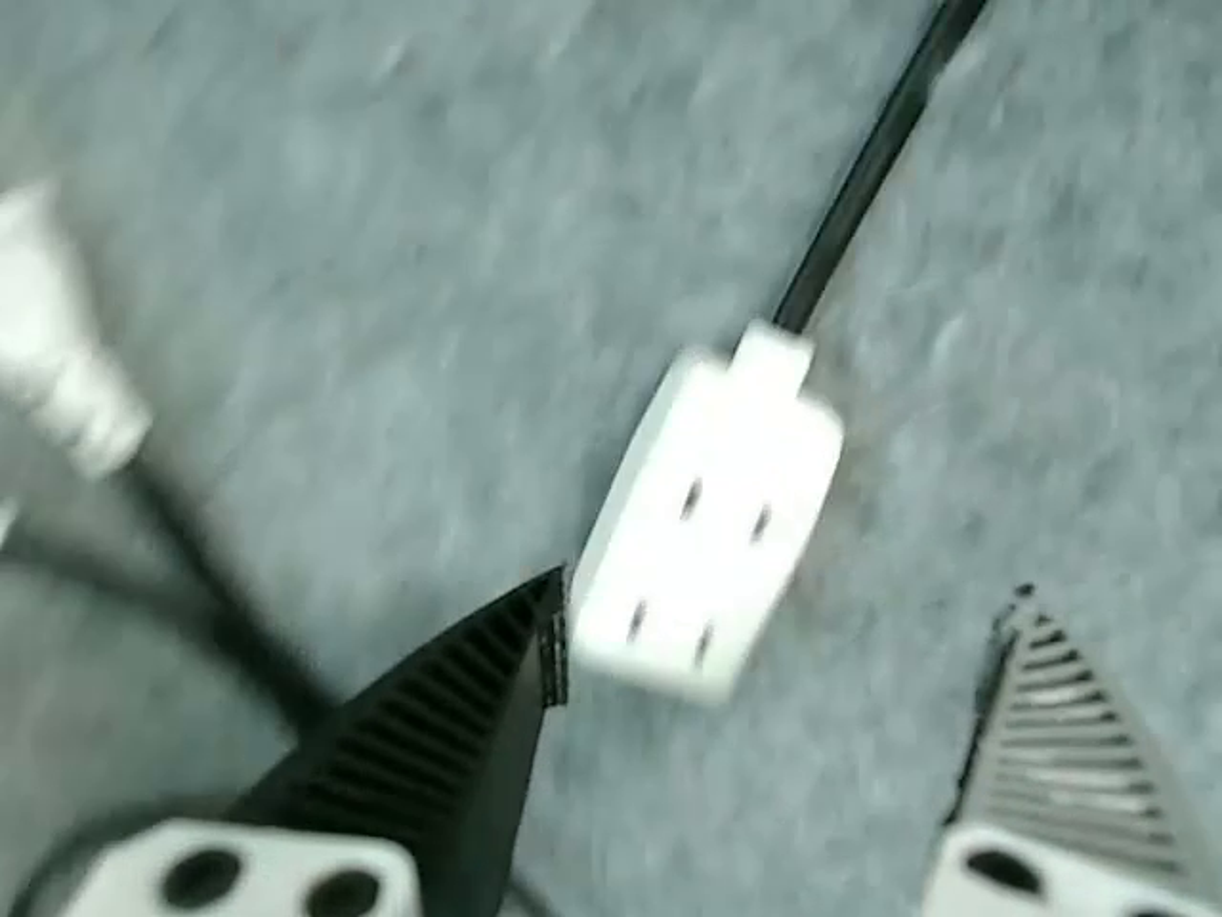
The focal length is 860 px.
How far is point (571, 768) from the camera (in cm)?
18.1
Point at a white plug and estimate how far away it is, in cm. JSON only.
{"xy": [58, 384], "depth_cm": 14.6}
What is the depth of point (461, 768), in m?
0.091
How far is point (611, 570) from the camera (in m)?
0.150
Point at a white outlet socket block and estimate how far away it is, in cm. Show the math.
Position in the image: (705, 512)
Endpoints: (618, 469), (804, 548)
Apparent size = sqrt((804 - 618)**2 + (548 - 469)**2) = 202 px
Actual size ~ 3.5 cm
Depth = focal length * actual size / apparent size = 860 * 3.5 / 202 = 14.9 cm
